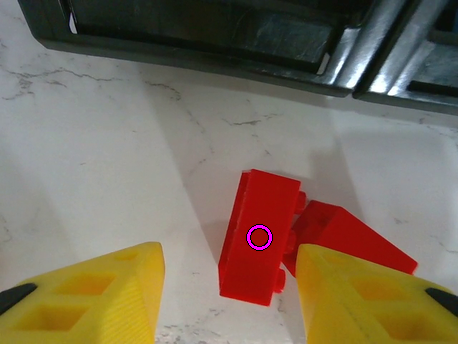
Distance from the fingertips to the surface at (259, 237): 14 mm.
